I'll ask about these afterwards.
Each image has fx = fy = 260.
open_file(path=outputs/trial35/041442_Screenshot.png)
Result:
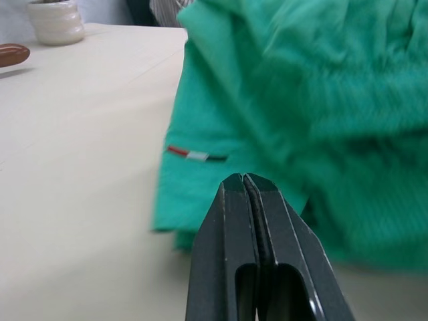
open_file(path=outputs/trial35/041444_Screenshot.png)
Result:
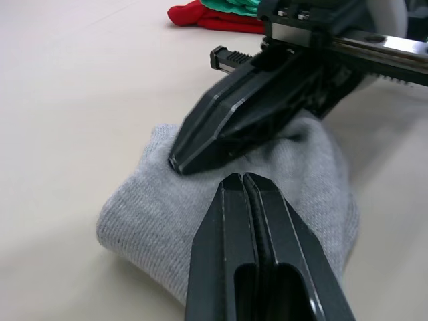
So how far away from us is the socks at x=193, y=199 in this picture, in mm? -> 92 mm
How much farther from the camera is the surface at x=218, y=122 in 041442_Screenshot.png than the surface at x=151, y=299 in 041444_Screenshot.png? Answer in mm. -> 65 mm
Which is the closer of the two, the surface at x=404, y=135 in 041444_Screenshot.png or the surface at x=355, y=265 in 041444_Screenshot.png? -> The surface at x=355, y=265 in 041444_Screenshot.png
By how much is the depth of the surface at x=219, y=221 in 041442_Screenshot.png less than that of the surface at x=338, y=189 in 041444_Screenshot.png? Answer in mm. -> 30 mm
